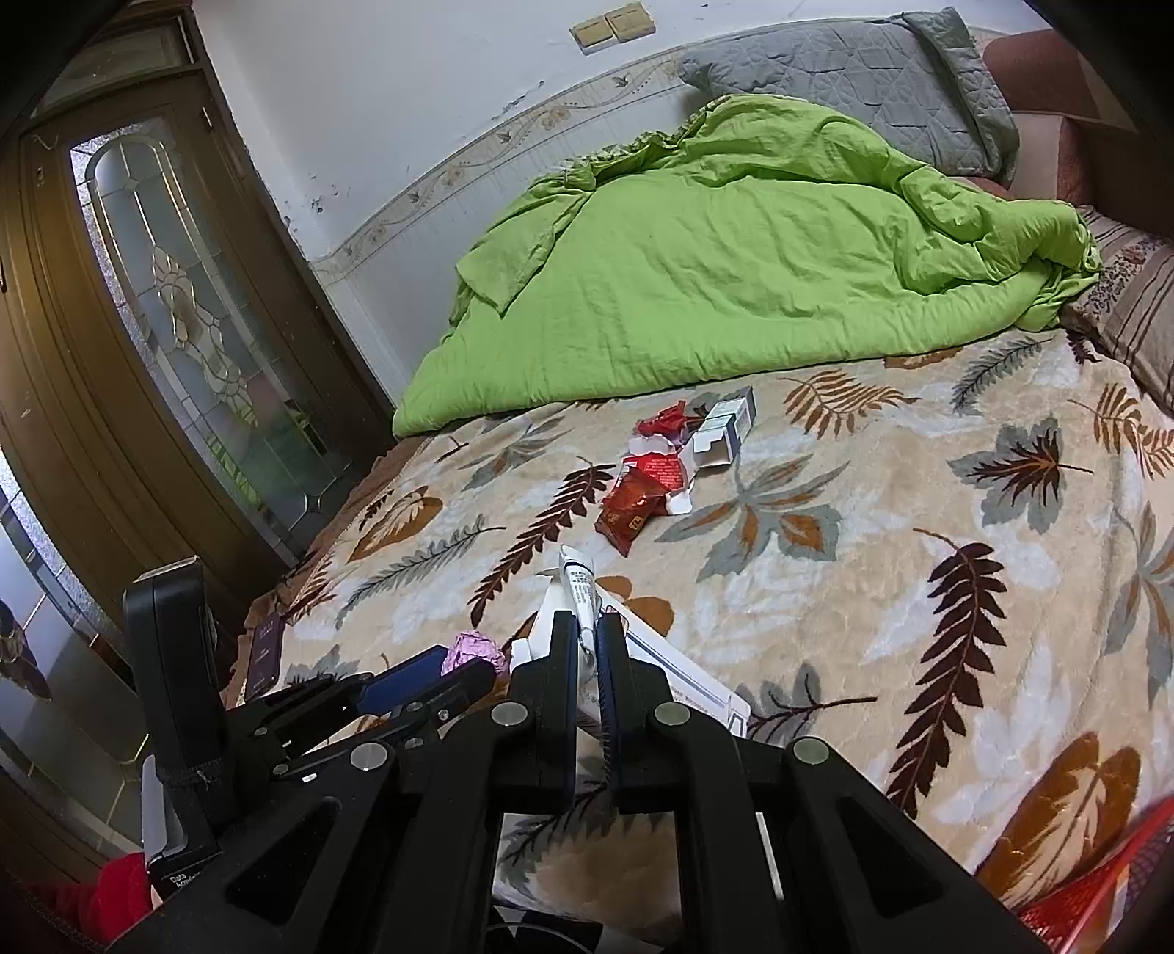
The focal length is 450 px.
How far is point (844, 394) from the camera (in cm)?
42.3
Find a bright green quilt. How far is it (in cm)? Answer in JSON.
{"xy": [764, 236], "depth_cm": 54.2}
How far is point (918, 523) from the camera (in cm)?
26.0
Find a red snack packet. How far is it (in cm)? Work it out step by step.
Pixel: (637, 494)
Edges: (608, 494), (645, 521)
Apparent span = sqrt((645 - 608)^2 + (521 - 494)^2) = 46 px
Actual span ≈ 4.0 cm
Depth = focal length * actual span / apparent span = 450 * 4.0 / 46 = 39.1 cm
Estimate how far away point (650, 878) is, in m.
0.174
